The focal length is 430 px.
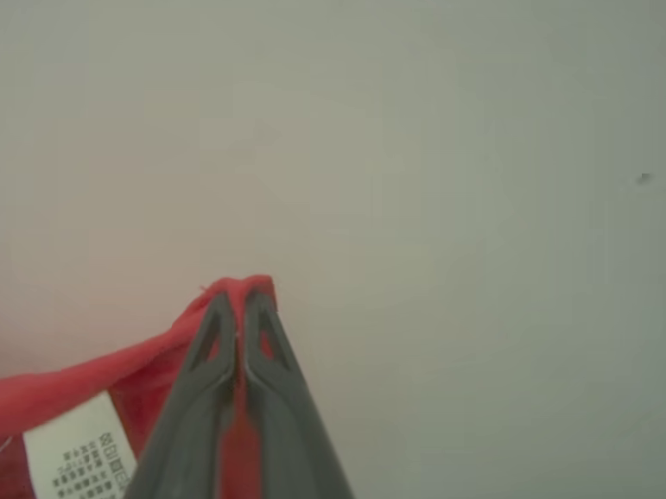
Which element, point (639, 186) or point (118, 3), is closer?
point (118, 3)

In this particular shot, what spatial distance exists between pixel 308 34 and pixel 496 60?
0.11m

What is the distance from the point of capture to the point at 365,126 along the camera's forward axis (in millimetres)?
273

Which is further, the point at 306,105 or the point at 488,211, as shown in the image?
the point at 488,211

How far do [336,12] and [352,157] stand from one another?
8.1 centimetres

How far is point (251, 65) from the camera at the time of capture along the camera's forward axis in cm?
25.6

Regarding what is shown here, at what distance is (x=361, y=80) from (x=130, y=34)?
0.14 meters

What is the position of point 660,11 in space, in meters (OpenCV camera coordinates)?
(0.177, -0.129, 0.266)

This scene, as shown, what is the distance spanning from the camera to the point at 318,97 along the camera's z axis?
0.872 ft

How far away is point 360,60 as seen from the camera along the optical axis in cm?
26.3

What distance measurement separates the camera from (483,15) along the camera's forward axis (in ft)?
0.86

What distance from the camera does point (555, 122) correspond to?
11.14 inches

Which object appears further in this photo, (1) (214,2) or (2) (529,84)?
(2) (529,84)

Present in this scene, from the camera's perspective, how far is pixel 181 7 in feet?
0.81

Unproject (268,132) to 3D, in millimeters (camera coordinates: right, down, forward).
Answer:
(-41, -73, 268)

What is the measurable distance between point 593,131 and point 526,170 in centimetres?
4.2

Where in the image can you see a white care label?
(83,471)

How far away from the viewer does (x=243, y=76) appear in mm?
257
